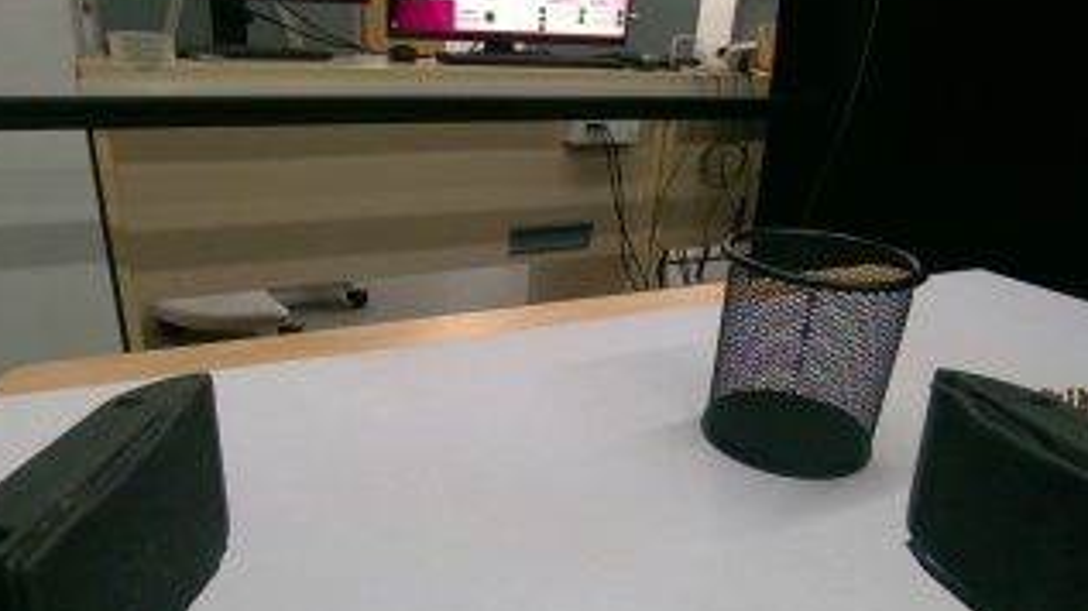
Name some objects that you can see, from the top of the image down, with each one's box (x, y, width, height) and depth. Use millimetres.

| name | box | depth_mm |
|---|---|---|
| black keyboard | [182, 45, 151, 17] | 1533 |
| wooden desk | [79, 58, 686, 292] | 1410 |
| black mesh pen holder | [700, 227, 227, 250] | 319 |

